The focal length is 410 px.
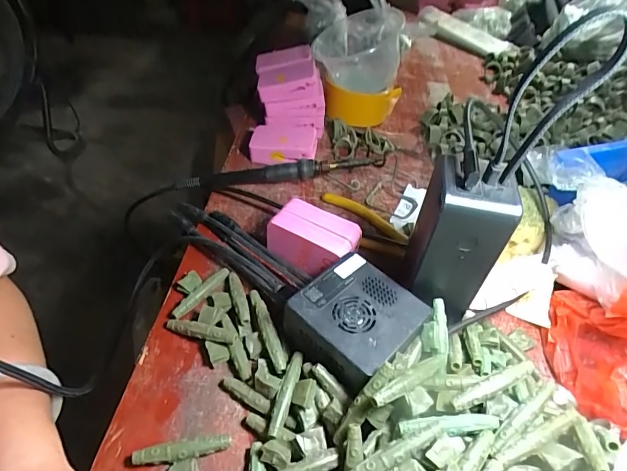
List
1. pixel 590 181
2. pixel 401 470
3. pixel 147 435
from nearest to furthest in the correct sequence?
pixel 401 470, pixel 147 435, pixel 590 181

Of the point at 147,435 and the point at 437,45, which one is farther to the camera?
the point at 437,45

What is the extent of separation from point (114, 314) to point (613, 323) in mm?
1009

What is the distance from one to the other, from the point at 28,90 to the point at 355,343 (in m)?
1.817

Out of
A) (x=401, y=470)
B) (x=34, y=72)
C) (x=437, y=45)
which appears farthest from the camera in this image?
(x=34, y=72)

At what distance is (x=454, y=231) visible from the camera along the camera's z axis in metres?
0.250

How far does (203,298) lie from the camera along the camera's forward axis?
12.74 inches

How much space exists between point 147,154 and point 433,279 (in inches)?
59.11

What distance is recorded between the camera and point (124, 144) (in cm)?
161.9

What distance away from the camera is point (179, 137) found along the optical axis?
5.079 feet

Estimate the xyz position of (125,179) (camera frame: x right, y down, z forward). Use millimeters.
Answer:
(-683, -201, 1479)

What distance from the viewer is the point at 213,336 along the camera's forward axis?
290mm

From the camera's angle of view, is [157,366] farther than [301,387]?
Yes

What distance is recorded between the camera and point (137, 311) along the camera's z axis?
3.094ft

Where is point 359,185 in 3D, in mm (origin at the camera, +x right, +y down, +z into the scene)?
(48, -53, 432)

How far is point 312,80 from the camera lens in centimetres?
44.2

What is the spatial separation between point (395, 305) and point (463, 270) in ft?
0.171

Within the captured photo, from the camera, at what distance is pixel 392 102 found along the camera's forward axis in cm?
52.7

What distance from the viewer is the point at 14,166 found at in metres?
1.547

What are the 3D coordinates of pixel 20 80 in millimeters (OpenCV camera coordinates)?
(-1096, -578, 1525)

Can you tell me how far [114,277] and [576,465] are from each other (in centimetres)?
119.5

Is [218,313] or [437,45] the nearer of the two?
[218,313]

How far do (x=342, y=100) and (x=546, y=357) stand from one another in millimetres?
366
